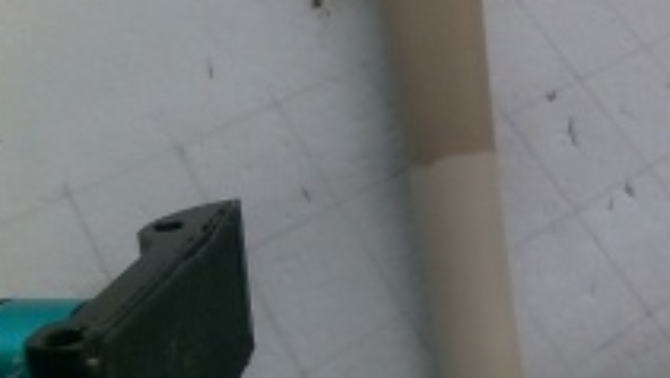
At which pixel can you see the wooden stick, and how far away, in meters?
[455,220], 0.128 meters

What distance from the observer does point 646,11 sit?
5.98 inches

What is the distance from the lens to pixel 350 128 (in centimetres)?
13.6

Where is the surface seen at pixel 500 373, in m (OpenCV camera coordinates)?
(0.029, 0.032, 0.115)

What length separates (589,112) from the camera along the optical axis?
14.0 centimetres

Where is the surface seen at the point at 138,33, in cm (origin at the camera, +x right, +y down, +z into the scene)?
(-3.7, -3.0, 14.4)

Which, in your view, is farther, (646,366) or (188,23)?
(188,23)

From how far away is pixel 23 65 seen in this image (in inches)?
5.51

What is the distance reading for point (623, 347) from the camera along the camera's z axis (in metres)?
0.118

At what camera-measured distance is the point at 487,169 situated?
133 mm

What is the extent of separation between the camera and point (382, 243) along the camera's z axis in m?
0.126

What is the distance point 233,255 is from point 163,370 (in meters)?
0.023

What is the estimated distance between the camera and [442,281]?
0.123m

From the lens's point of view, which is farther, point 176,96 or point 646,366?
point 176,96

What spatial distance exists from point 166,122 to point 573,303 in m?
0.083

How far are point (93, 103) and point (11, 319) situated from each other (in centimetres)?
6.6

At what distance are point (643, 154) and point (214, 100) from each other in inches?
3.42

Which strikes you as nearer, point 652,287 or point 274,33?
point 652,287
